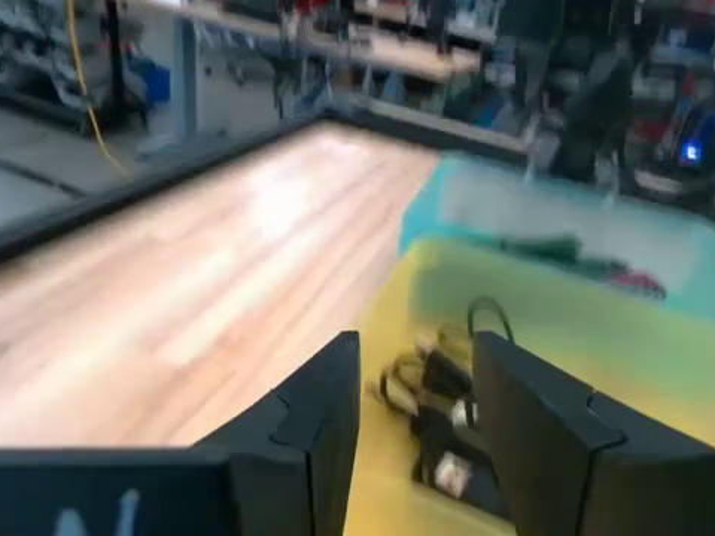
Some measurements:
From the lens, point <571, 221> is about 0.466 m away.
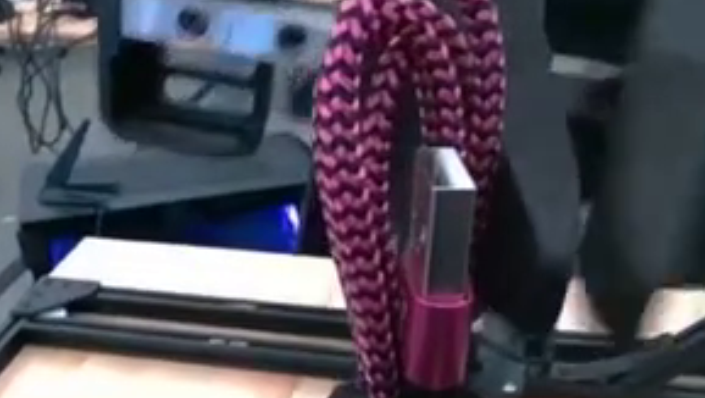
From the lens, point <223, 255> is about 0.802 m away.
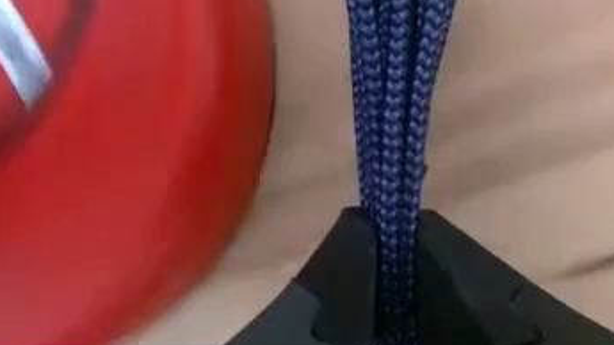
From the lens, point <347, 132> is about 0.137 m away.
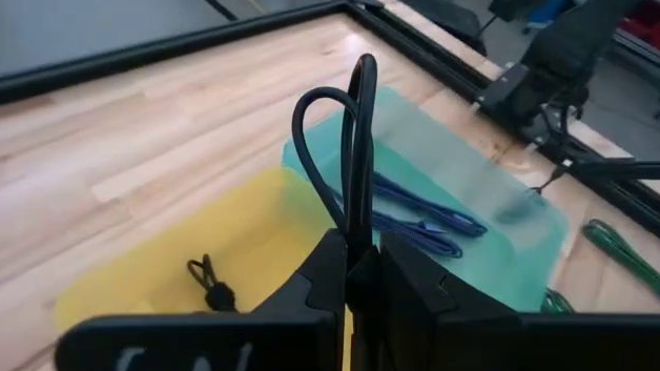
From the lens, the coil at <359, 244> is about 0.103 m away.
